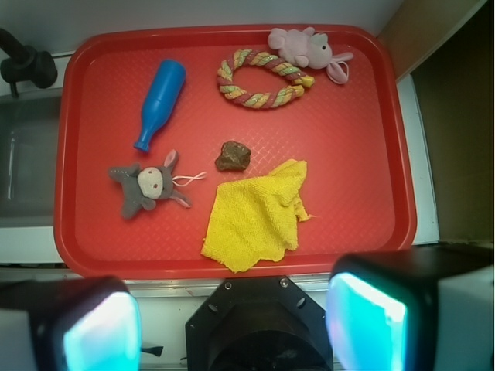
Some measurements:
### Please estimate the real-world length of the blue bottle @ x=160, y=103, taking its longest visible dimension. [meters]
0.105 m

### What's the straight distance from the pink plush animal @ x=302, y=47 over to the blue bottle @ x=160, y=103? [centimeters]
17.3 cm

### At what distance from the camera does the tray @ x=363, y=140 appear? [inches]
11.4 in

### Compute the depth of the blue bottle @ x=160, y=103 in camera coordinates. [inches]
10.4 in

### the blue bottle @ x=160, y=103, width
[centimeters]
3.1 cm

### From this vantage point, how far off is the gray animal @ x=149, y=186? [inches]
9.8 in

